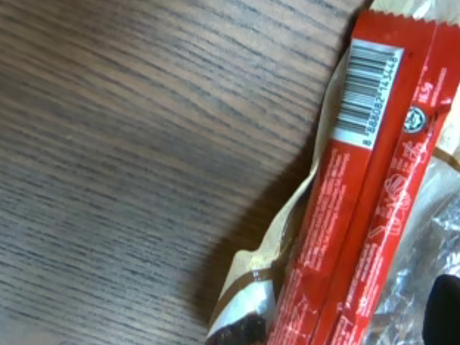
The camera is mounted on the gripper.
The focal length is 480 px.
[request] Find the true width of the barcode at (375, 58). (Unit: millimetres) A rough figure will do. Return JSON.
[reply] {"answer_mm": 12}
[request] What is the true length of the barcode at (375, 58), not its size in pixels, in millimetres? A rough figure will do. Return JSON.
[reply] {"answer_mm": 32}
